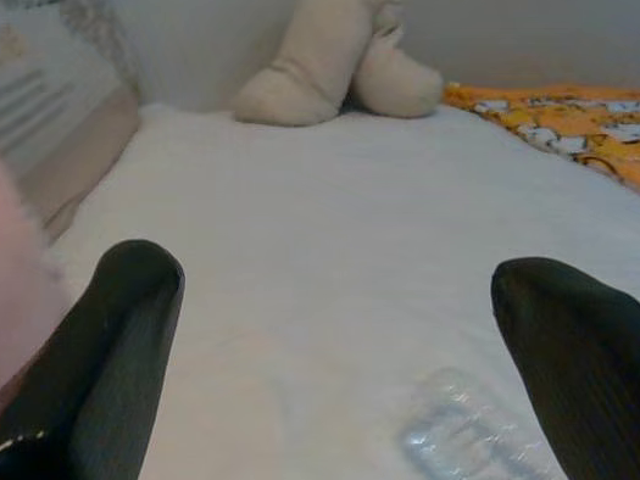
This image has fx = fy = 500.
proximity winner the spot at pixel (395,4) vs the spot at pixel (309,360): The spot at pixel (309,360)
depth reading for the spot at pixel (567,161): 34.4 inches
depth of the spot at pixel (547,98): 50.5 inches
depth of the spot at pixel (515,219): 26.2 inches
